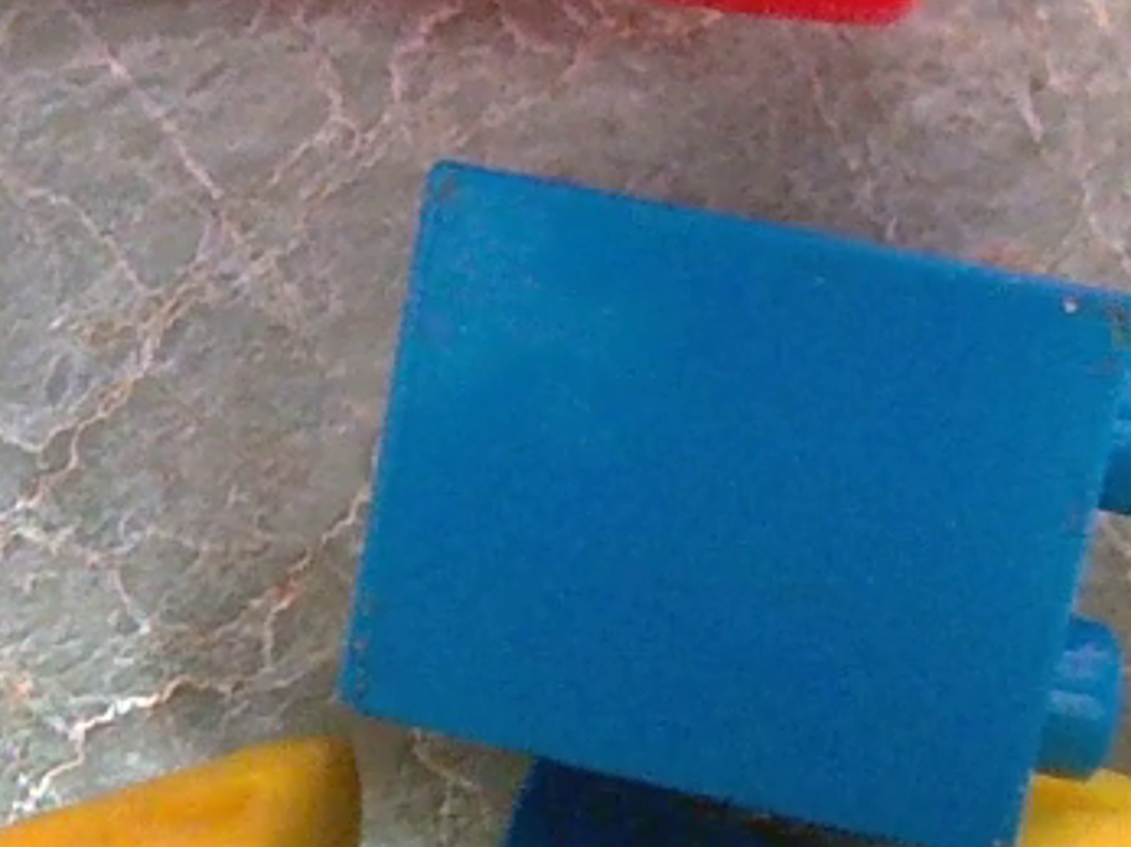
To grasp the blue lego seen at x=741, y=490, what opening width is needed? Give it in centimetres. 3.8 centimetres
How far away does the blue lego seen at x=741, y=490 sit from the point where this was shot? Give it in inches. 2.7 inches
